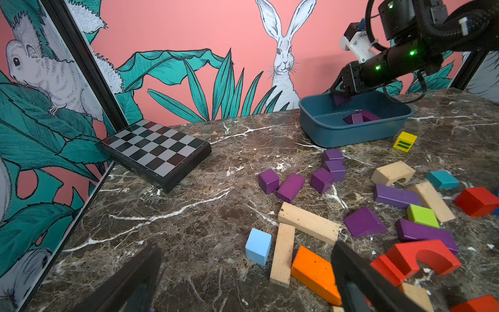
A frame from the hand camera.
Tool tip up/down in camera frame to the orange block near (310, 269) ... down
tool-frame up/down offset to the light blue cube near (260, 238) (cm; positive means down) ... 12.2
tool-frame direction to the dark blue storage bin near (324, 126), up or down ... down
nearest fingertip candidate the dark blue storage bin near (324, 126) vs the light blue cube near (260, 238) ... light blue cube
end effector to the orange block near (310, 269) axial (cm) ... 6.6
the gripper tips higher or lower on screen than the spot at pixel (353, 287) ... higher
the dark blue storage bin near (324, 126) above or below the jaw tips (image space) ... above
